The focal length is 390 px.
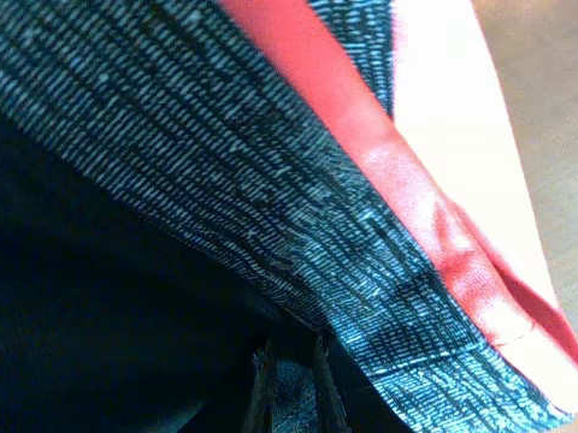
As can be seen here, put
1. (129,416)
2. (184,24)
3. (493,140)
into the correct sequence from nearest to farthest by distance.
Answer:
(184,24)
(129,416)
(493,140)

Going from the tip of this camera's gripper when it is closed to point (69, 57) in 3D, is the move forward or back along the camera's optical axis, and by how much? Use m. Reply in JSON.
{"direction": "back", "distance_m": 0.019}

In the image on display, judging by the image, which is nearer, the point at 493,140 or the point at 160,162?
the point at 160,162

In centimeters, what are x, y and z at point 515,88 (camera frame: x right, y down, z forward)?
(7.4, -4.2, 12.5)

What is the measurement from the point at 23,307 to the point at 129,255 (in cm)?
2.6

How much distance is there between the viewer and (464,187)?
0.408 ft

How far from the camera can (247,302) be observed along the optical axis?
9.9 cm

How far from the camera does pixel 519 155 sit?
0.433 ft

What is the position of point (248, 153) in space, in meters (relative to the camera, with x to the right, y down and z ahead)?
(-0.009, -0.014, 0.086)

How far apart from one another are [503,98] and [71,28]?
4.78 inches

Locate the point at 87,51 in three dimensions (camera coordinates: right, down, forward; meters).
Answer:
(-0.039, -0.032, 0.076)

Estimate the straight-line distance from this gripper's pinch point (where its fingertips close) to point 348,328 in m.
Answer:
0.016

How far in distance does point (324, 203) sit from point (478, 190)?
6.6cm

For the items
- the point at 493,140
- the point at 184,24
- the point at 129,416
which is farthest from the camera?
the point at 493,140

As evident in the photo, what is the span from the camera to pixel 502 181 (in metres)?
0.130

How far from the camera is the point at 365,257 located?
95mm

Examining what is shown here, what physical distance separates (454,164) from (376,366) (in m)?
0.065

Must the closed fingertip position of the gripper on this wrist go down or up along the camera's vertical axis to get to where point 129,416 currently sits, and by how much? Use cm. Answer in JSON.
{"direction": "down", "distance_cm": 1.8}

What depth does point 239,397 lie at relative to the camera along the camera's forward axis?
0.065 m

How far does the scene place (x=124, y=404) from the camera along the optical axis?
9.9 centimetres

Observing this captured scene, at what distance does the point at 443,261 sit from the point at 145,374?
0.081 meters

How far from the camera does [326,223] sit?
0.092 m

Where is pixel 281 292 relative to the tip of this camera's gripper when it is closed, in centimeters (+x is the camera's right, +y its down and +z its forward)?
(-0.3, -1.5, 0.4)

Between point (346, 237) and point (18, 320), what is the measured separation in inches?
3.04

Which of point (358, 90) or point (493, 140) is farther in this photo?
point (493, 140)

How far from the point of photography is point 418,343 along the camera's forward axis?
0.328ft

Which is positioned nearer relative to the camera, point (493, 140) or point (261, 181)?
point (261, 181)
